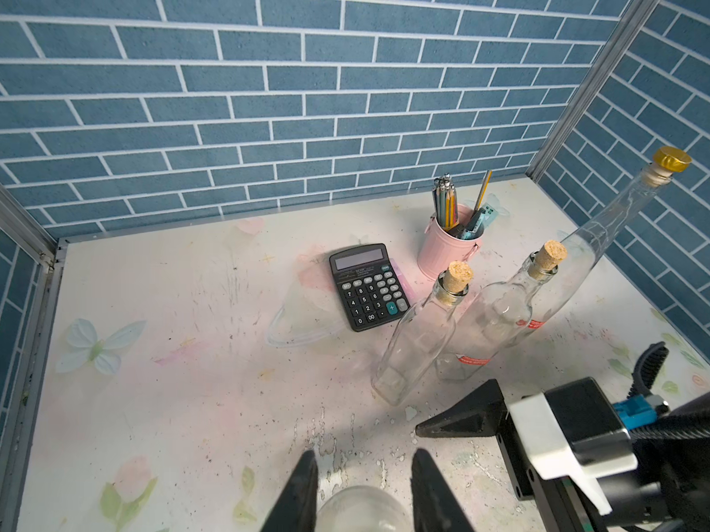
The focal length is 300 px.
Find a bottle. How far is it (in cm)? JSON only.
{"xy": [423, 333], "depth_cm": 31.4}
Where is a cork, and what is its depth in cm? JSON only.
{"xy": [459, 274], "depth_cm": 26.0}
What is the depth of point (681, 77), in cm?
58.1
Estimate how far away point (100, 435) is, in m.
0.391
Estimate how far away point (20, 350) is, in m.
0.456
